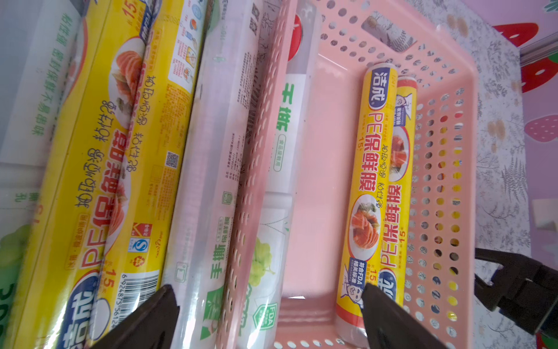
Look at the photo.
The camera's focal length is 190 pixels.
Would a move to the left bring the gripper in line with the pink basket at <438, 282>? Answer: no
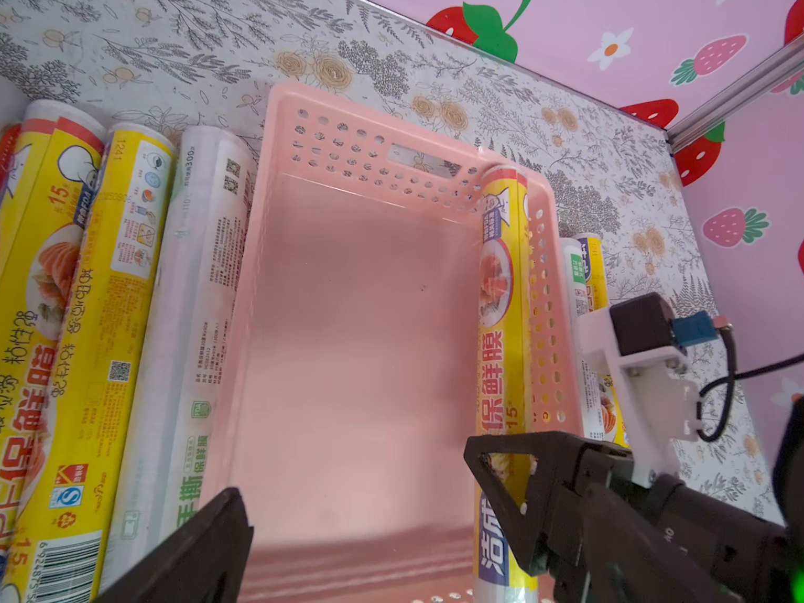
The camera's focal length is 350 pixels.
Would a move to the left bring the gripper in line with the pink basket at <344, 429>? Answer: yes
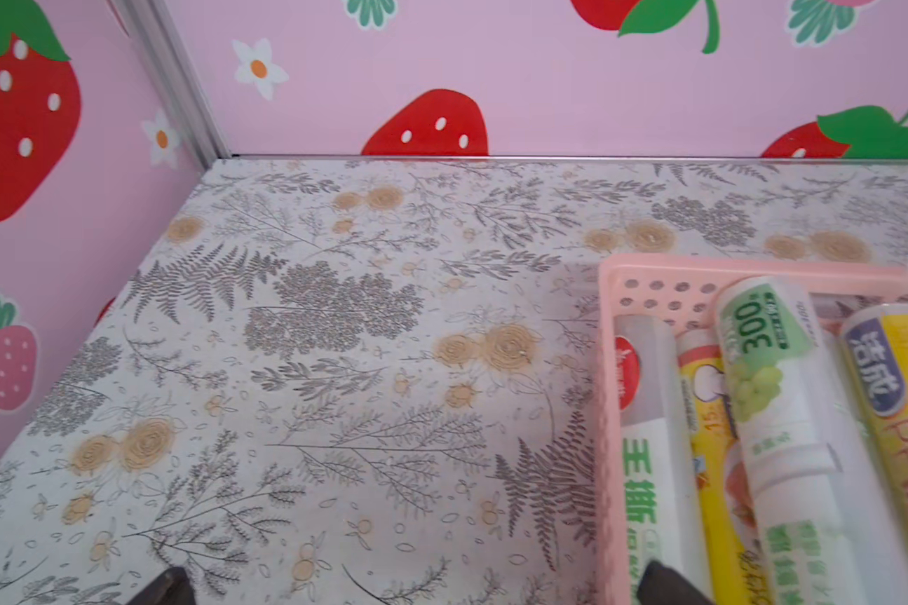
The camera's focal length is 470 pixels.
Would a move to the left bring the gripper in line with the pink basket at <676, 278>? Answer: no
